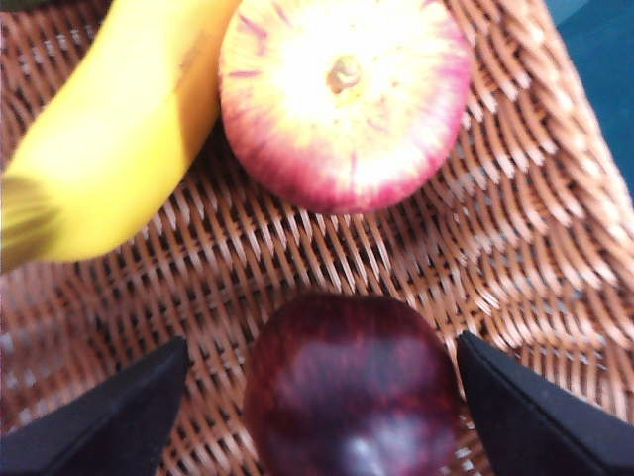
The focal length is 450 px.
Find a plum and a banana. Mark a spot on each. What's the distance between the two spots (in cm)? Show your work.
Plum: at (348, 386), depth ≈ 10.7 cm
Banana: at (108, 140), depth ≈ 10.8 cm
Offset in the image plane ≈ 8.2 cm
Depth offset = 10.8 - 10.7 = 0.1 cm
Straight-line distance = sqrt(offset in the image plane^2 + depth offset^2) = sqrt(8.2^2 + 0.1^2) = 8.2 cm
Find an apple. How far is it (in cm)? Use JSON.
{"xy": [342, 99], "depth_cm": 11.3}
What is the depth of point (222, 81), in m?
0.122
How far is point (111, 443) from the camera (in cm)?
8.7
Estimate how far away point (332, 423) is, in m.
0.104
